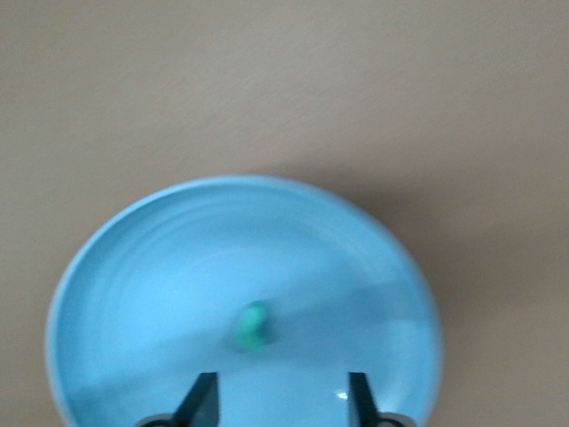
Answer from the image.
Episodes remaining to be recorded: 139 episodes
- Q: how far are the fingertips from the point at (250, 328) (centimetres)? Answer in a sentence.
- The point at (250, 328) sits 5.3 cm from the gripper's fingertips.
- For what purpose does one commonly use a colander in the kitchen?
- A colander is commonly used to drain water from foods such as pasta or washed vegetables.
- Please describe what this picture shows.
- A slightly blurred view from above shows a small teal-green object on a round blue plate resting on a plain beige-brown surface, with two dark gripper fingers at the bottom edge.
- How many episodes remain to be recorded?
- There are 139 episodes remaining to be recorded.
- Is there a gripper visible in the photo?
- Yes, at the bottom edge.
